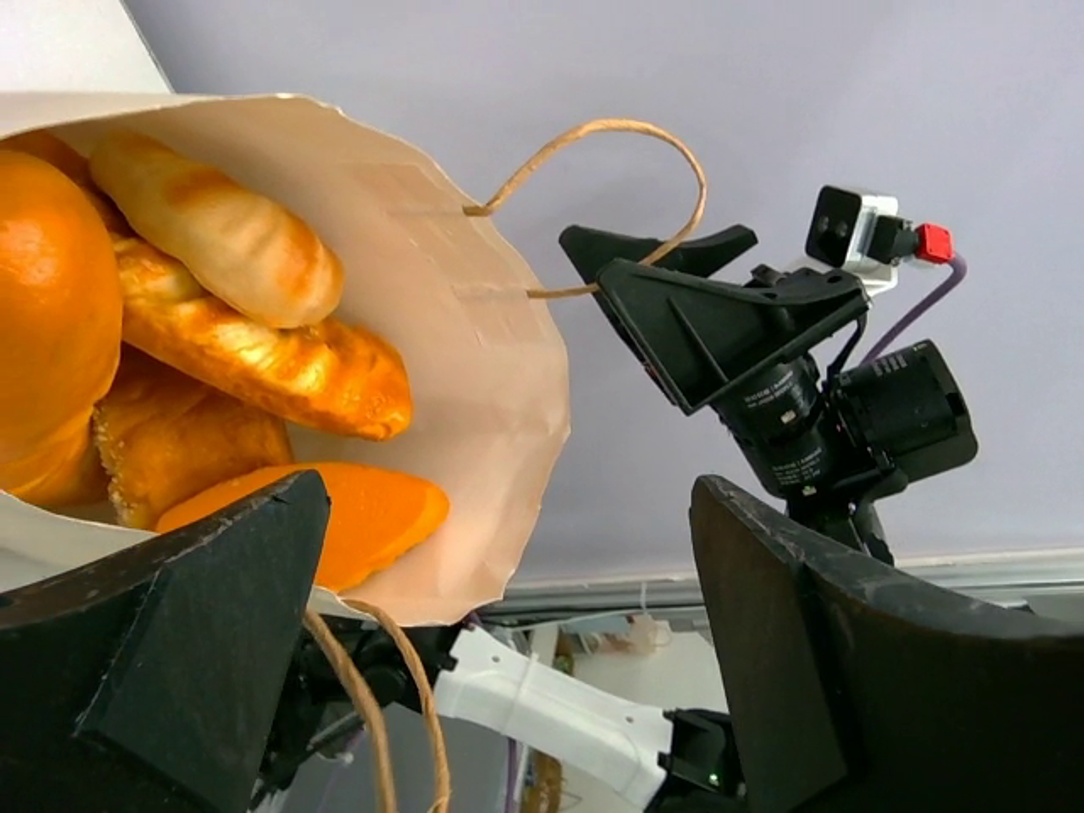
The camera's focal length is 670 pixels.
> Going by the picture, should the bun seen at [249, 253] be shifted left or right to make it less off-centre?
Right
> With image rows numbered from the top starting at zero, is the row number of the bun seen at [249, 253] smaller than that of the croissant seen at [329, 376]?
Yes
